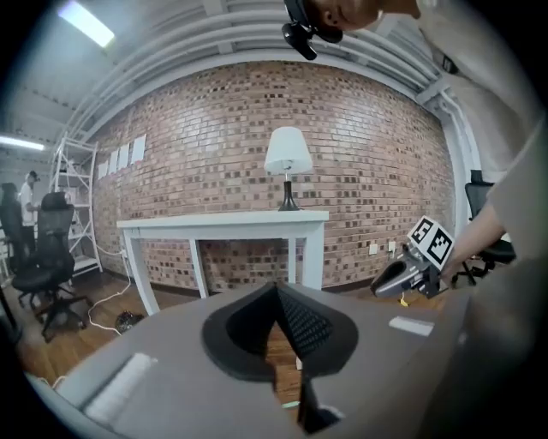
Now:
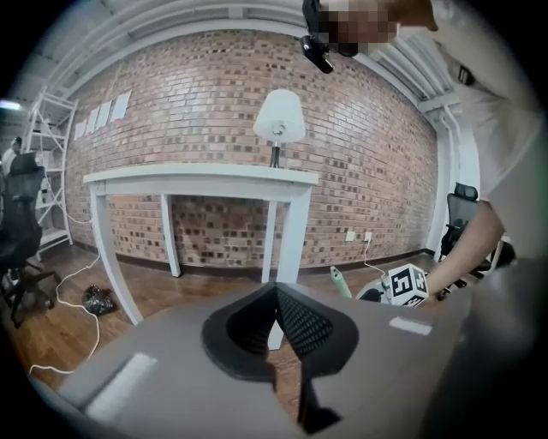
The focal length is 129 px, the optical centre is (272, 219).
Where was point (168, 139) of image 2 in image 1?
[188, 178]
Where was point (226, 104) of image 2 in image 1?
[235, 140]
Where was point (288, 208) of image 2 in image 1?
[305, 242]
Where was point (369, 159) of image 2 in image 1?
[380, 168]
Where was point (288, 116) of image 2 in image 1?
[294, 153]
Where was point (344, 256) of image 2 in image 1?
[370, 270]
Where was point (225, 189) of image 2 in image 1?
[248, 233]
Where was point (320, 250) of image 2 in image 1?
[344, 267]
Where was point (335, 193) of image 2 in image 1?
[351, 209]
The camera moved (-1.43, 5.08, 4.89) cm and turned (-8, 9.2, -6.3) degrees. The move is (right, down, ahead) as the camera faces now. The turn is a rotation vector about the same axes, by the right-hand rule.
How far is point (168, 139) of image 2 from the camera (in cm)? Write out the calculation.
Match in image 1: (188, 178)
Lens distortion: too large to triangulate
Depth: about 68.7 cm
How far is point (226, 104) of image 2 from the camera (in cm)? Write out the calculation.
Match in image 1: (235, 140)
Lens distortion: too large to triangulate
Depth: about 70.3 cm
